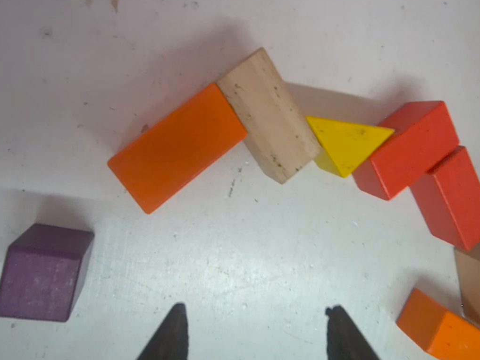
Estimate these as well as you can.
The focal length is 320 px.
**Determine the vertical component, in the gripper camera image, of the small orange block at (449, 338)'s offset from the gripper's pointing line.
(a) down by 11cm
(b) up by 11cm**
a

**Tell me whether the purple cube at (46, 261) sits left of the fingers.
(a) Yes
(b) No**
a

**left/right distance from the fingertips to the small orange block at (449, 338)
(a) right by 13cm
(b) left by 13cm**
a

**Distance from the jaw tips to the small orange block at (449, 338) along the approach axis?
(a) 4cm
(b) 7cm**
b

